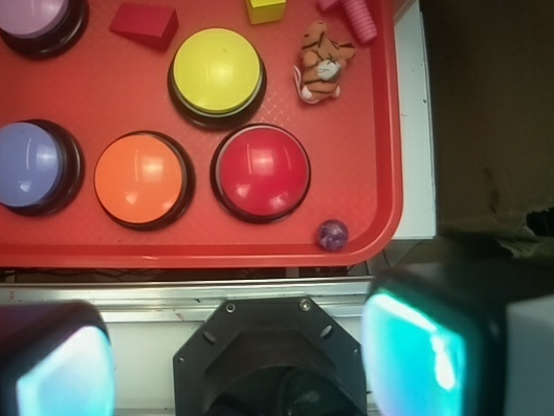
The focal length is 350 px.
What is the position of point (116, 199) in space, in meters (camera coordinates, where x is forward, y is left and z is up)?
(0.265, 0.128, 0.007)

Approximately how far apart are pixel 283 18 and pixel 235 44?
0.245 feet

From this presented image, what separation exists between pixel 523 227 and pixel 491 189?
4.4 cm

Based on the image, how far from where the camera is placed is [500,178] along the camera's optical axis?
1.075 feet

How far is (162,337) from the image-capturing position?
291 millimetres

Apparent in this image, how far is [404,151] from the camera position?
333 millimetres

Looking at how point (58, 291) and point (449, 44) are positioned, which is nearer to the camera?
point (58, 291)

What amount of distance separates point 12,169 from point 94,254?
3.85 inches

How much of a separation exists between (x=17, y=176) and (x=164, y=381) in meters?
0.214

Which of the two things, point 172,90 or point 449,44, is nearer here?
point 172,90

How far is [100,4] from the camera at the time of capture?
0.985 feet

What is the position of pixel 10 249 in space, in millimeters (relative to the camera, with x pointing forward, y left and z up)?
(275, 234, -38)

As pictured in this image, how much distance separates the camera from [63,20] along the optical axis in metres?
0.275

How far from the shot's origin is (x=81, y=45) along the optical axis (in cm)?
29.6

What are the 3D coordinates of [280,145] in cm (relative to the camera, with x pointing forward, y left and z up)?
(28.8, -0.3, 5.2)

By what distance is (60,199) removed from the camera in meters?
0.274

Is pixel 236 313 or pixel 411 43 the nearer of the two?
pixel 236 313

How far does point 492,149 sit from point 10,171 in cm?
42.5

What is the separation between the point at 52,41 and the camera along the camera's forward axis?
0.922 ft

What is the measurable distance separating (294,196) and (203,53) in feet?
0.459

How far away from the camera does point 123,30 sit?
0.959ft
